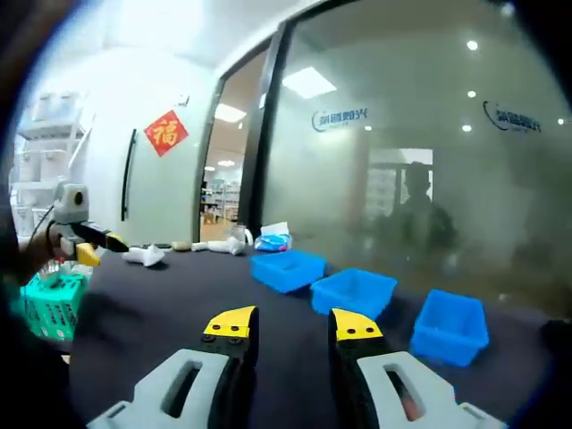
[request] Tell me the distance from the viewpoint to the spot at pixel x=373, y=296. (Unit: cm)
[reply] 37.4 cm.
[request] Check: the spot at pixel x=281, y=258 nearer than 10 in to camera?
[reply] No.
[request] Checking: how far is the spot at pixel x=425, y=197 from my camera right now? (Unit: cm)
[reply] 42.5 cm.
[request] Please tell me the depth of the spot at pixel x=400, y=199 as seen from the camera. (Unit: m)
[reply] 0.478 m.
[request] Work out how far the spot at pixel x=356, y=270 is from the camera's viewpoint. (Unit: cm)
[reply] 42.0 cm.
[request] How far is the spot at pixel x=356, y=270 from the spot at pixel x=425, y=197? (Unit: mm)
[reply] 278 mm.
